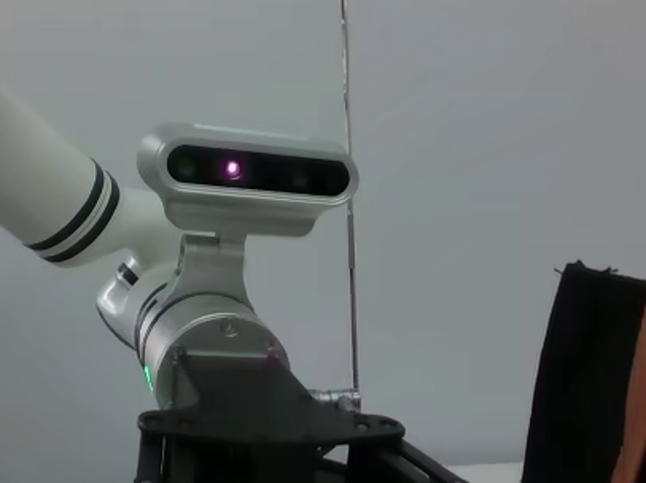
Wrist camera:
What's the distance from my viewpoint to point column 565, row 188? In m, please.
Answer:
0.873 metres from the camera.
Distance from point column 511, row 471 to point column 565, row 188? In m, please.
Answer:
Close to 0.254 metres.
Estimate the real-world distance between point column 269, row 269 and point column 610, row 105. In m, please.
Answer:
They're about 0.333 metres apart.
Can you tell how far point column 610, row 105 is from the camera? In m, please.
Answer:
Approximately 0.872 metres.
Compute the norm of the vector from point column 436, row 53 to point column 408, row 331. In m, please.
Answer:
I get 0.249 metres.
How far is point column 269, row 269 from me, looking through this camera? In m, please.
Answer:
The camera is 0.863 metres from point column 269, row 269.
